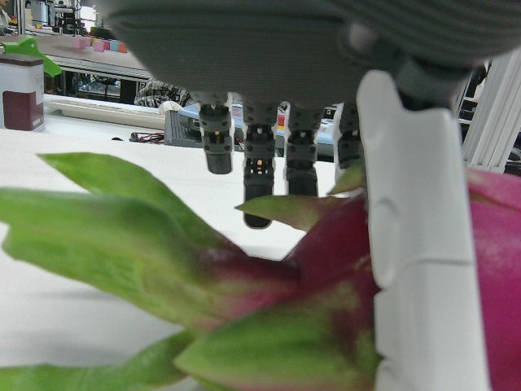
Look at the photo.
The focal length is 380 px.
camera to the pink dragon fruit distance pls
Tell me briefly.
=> About 9.2cm from the camera.
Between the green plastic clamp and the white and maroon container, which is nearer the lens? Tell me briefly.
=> the white and maroon container
